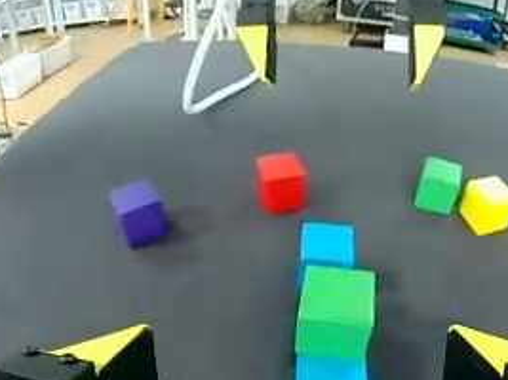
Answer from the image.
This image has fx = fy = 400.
### If the purple cube located at [136, 204] started tipping sideways toward the green cube located at [333, 327], which side of the purple cube located at [136, 204], right or left as the camera sees it, would need a brace? Answer in JSON.
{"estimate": "right"}

### Which way should the camera pan to bring the yellow cube located at [489, 204] to the middle of the frame: left or right? Answer in JSON.
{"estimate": "right"}

### A tight bounding box around the purple cube located at [136, 204] must grow to also include the red cube located at [278, 171]. Which side edge has to be pushed outward, the left or right one? Answer in JSON.
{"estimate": "right"}

### Ignoring the half of the frame that the green cube located at [333, 327] is in, which half remains to look at, right or left? Answer in JSON.
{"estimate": "left"}

